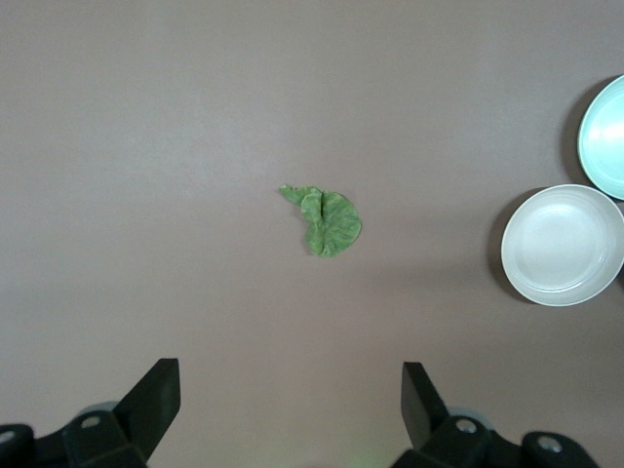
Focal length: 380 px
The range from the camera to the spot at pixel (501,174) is 23.9 in.
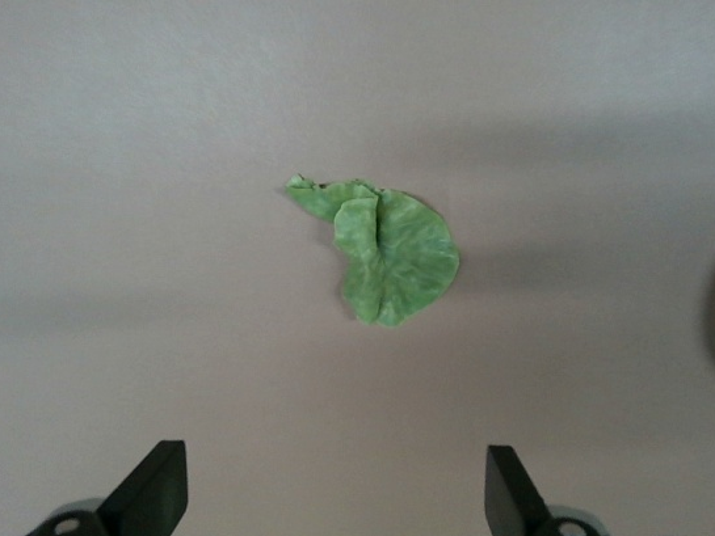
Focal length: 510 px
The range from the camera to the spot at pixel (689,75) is 14.4 in.
